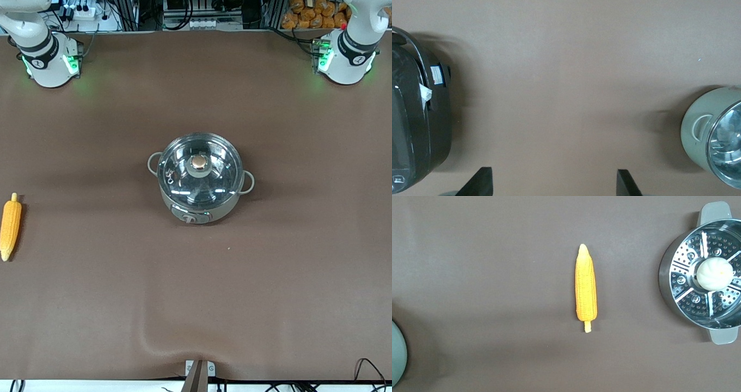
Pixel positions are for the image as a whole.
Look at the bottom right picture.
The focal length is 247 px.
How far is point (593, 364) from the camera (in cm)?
63.3
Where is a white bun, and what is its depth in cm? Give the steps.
Pixel: (711, 273)
Opposite edges: (703, 261), (725, 286)
Apparent size = sqrt((725 - 703)^2 + (286 - 261)^2) = 33 px
True size ≈ 7.5 cm
Depth = focal length * true size / apparent size = 247 * 7.5 / 33 = 56.1 cm
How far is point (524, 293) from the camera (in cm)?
61.0
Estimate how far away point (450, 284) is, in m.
0.610
